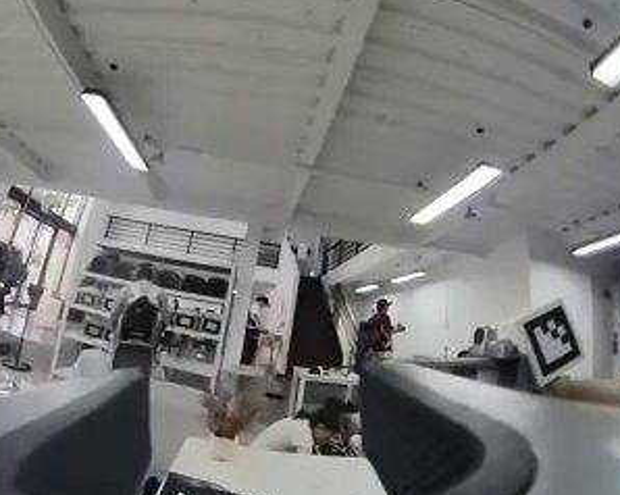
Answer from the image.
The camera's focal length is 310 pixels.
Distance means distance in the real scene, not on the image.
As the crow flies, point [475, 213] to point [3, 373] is 18.0 feet.
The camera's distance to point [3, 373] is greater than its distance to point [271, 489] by 5.5 feet.
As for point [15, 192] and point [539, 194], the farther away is point [15, 192].
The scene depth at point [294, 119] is 8.3 feet.
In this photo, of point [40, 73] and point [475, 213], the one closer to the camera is point [40, 73].
